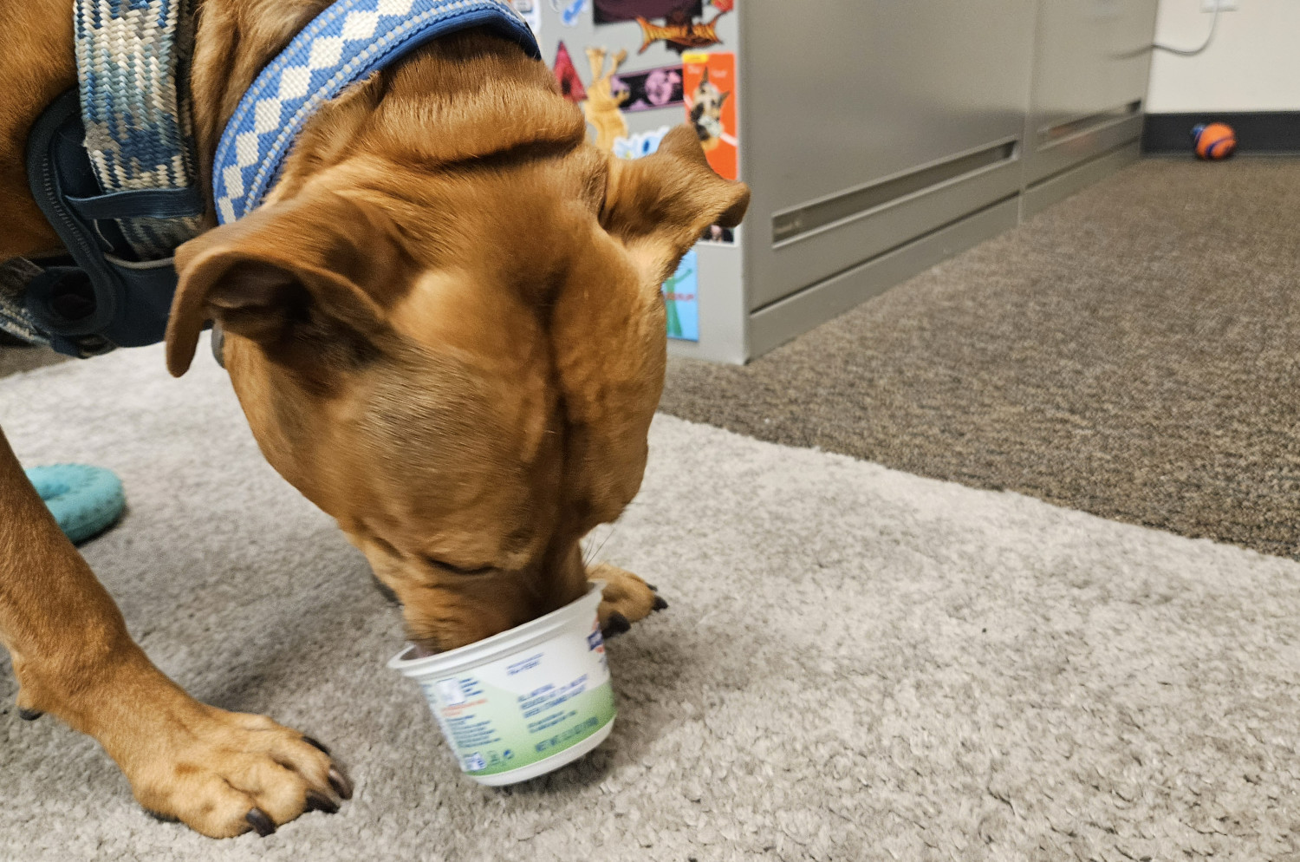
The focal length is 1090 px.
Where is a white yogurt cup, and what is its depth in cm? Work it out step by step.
Position in the image: (522, 693)
Edges: (438, 724), (605, 662)
Span in pixels = sqrt((605 - 438)**2 + (724 - 662)**2) = 178 px
True span ~ 7.5 cm
Depth = focal length * true span / span in pixels = 1090 * 7.5 / 178 = 45.9 cm
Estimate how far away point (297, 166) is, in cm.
43.0
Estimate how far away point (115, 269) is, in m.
0.499
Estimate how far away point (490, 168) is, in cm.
42.9
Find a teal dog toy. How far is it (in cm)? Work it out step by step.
Position in the image: (80, 498)
Edges: (26, 471), (120, 516)
Span in pixels = sqrt((120 - 26)**2 + (516 - 471)**2) = 104 px
True span ~ 7.1 cm
Depth = focal length * true span / span in pixels = 1090 * 7.1 / 104 = 74.4 cm
